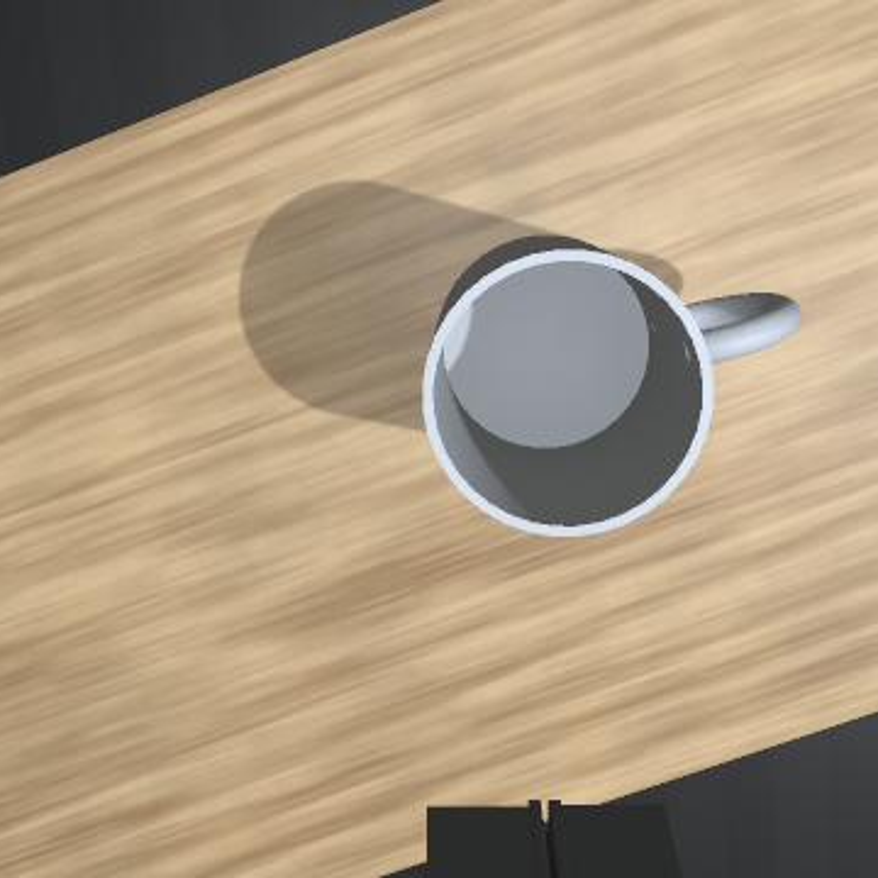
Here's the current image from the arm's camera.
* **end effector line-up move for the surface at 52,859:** 16.5 cm left / 26.3 cm down
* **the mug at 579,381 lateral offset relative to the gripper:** 4.2 cm right
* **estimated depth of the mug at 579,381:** 44.4 cm
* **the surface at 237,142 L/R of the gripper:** left
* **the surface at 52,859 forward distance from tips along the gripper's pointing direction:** 29.3 cm
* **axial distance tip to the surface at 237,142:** 34.6 cm
